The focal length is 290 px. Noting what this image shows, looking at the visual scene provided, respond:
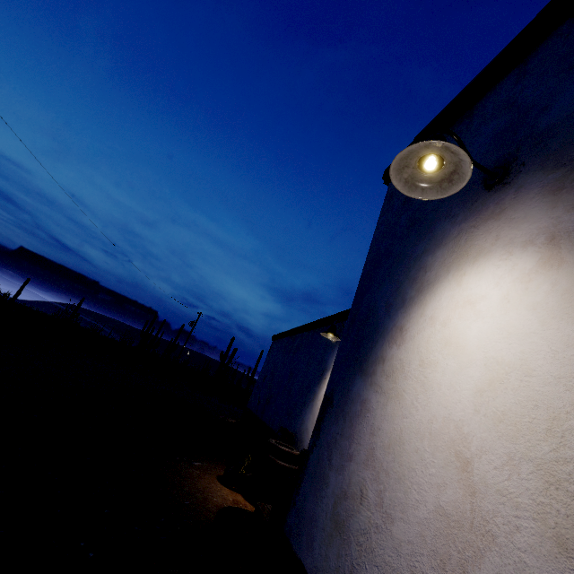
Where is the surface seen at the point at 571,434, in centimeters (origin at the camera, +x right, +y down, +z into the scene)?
(101, 52, 102)

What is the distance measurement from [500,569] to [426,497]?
1.27 feet

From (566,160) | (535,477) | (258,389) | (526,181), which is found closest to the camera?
(535,477)

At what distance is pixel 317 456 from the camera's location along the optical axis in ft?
8.20

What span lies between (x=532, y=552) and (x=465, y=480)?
310 millimetres

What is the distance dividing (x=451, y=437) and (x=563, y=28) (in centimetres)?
285

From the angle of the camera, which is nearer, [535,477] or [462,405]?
[535,477]

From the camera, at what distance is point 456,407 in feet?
4.86

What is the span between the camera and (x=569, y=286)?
48.6 inches

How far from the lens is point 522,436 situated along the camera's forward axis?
3.78 ft

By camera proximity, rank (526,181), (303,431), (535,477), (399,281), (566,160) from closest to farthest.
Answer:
1. (535,477)
2. (566,160)
3. (526,181)
4. (399,281)
5. (303,431)

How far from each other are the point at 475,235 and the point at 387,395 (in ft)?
4.06

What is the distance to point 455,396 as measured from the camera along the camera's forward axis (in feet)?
4.97

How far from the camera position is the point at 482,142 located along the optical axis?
90.8 inches

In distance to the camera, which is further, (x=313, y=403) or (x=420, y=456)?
(x=313, y=403)

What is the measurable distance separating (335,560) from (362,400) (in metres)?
0.98

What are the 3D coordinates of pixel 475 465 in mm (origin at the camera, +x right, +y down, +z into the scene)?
(834, 787, 1269)

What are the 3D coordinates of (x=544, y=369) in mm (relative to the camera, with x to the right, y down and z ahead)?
(1064, 339, 1185)

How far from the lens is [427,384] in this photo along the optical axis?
1.72m

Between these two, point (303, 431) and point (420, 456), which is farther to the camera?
point (303, 431)

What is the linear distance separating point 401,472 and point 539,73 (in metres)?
2.83

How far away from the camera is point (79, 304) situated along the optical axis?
131ft

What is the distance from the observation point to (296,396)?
7.98 metres
